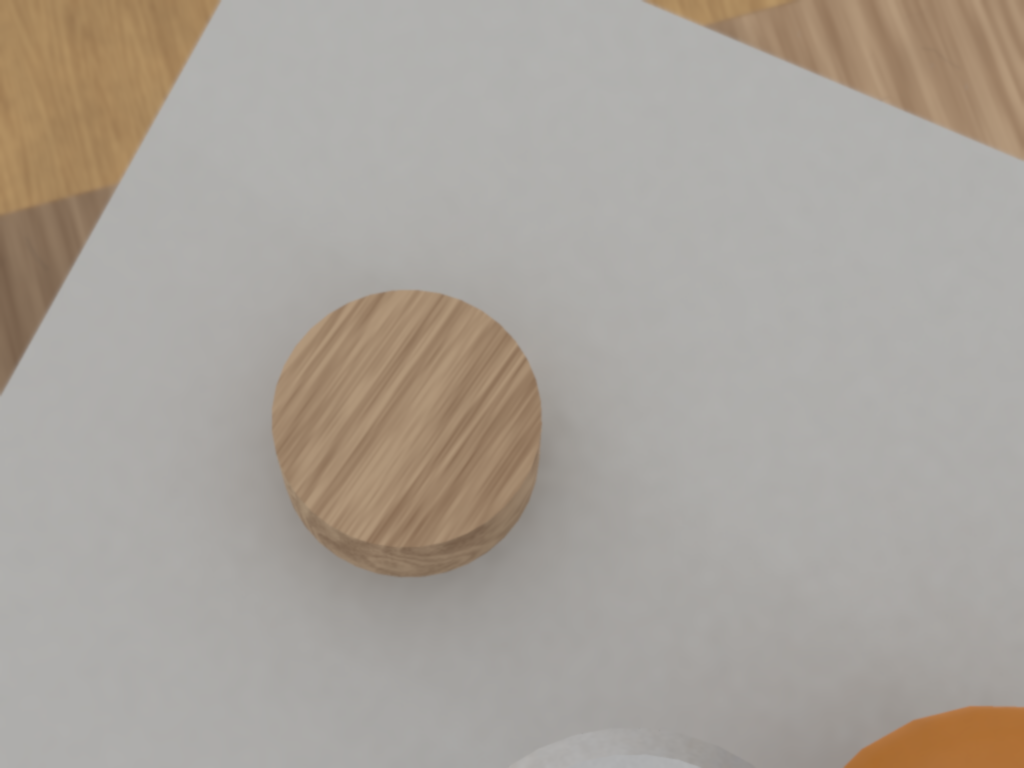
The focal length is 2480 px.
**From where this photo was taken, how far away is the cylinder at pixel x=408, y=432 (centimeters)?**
About 43.4 centimeters.

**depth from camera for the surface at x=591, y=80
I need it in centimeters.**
About 48.0 centimeters.

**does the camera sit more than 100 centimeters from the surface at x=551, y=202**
No.

